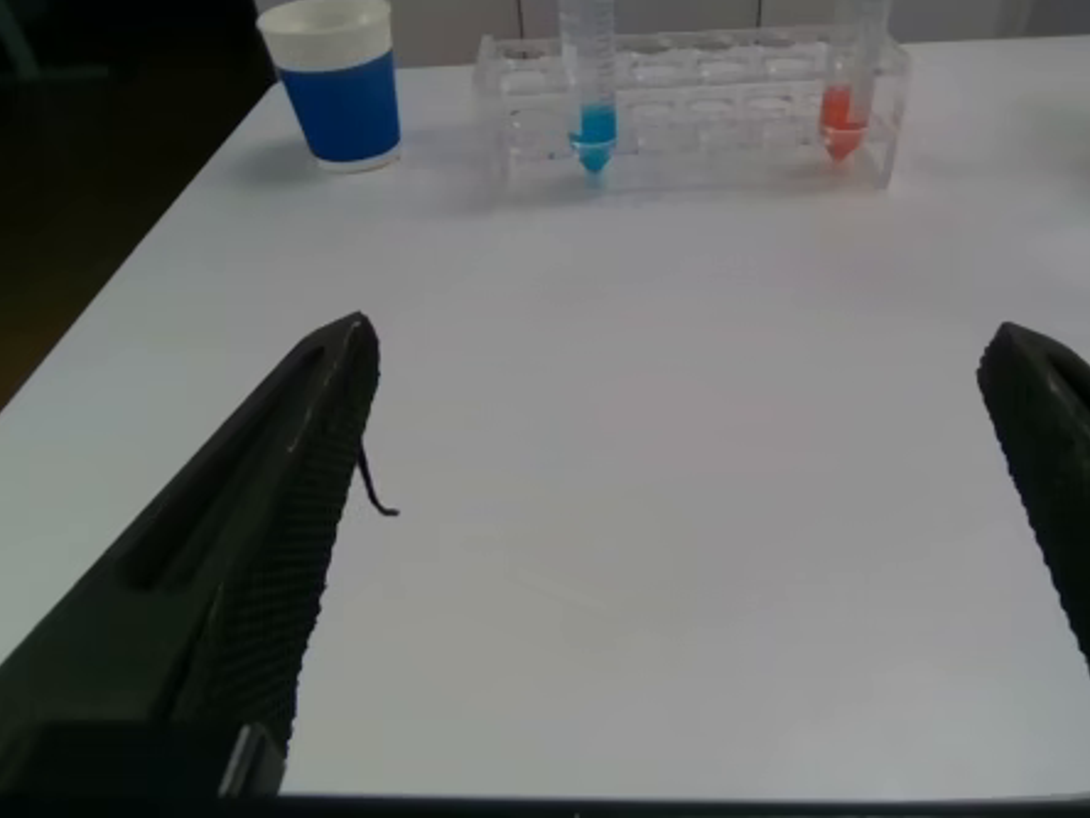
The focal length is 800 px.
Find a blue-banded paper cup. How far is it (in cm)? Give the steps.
Pixel: (327, 33)
Edge pixels: (286, 88), (393, 79)
Size in the image = √((393 - 286)² + (88 - 79)²) = 107 px
Actual size ≈ 6.4 cm
Depth = focal length × actual size / size in the image = 800 × 6.4 / 107 = 47.9 cm
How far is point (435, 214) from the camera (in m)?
0.46
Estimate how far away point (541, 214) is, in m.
0.46
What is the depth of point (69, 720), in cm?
6.1
